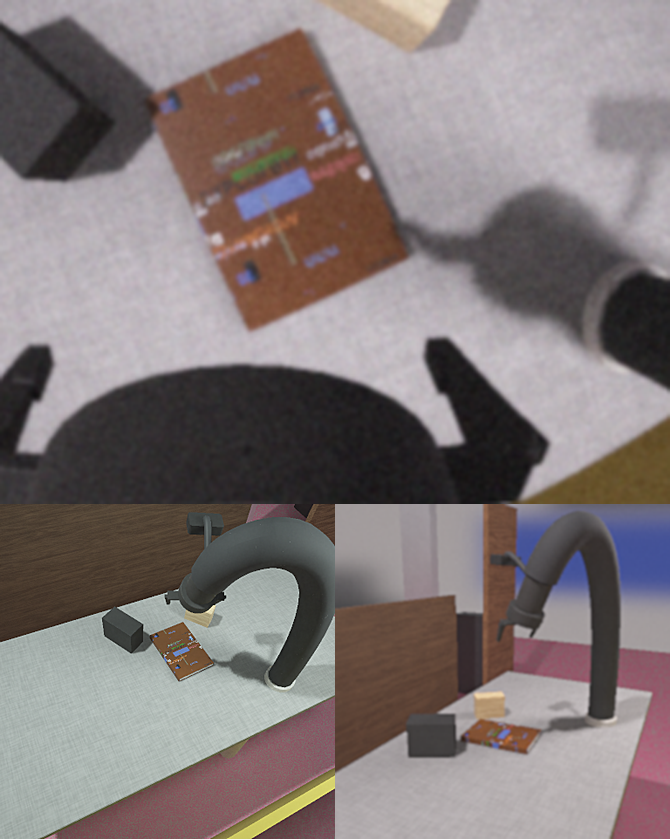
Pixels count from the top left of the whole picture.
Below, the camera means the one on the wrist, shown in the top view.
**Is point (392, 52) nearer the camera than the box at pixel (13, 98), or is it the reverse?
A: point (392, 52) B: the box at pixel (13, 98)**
B

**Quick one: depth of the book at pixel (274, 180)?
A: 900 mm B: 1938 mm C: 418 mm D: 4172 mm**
C

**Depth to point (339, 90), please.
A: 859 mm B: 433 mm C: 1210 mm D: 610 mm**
B

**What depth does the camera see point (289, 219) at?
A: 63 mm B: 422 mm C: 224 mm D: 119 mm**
B

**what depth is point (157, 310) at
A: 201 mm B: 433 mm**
B

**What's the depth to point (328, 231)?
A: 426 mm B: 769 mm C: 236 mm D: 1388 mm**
A

